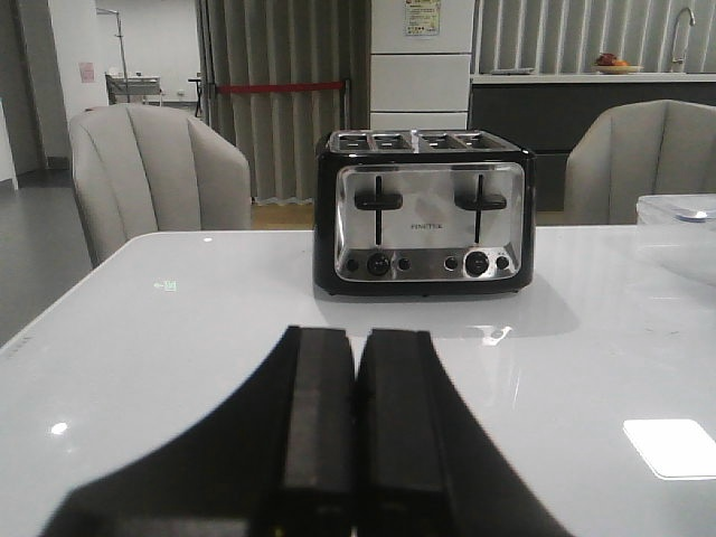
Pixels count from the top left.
what is distance of the point at (x=152, y=402) to the camera
Depth: 462 mm.
Say the depth of the point at (x=678, y=148).
Around 1600 mm.
What's the distance to the point at (x=454, y=365) from the camera position?
It's 515 mm away.
distance from camera to the point at (x=715, y=478)?
Around 372 mm.
Would you say the point at (x=537, y=244) sits under 2000 mm away from the camera? Answer yes or no.
yes
i need the depth for the point at (x=40, y=360)
530 mm, roughly.
